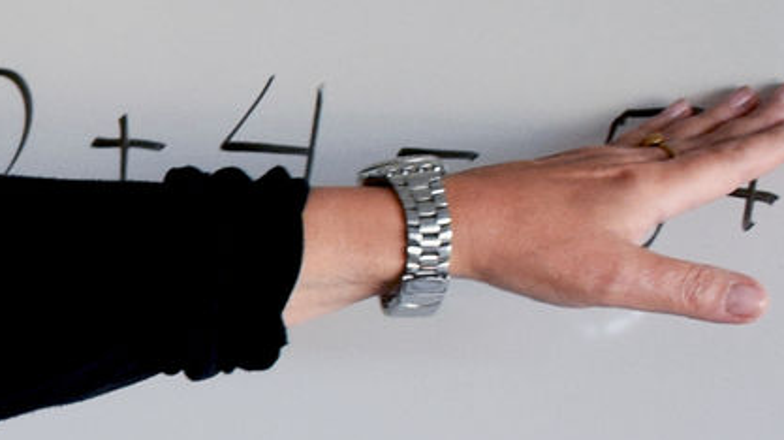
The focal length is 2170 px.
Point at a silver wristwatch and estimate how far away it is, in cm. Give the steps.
Position in the image: (420, 232)
Opposite edges: (412, 157), (423, 316)
Size in the image = √((423 − 412)² + (316 − 157)²) = 159 px
Real size ≈ 7.2 cm
Distance = focal length × real size ÷ size in the image = 2170 × 7.2 ÷ 159 = 98.3 cm
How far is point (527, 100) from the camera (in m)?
1.03
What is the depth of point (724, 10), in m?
1.00
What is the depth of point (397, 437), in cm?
107.9
